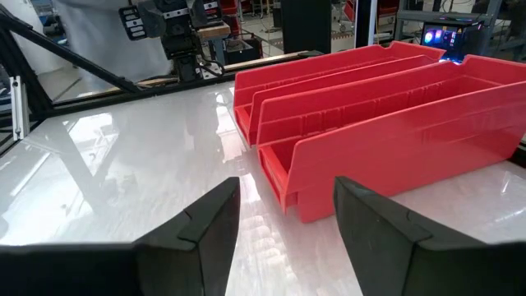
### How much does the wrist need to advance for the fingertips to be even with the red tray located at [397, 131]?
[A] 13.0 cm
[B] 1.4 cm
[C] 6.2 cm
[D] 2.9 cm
A

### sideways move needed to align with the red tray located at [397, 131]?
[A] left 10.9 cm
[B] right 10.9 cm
B

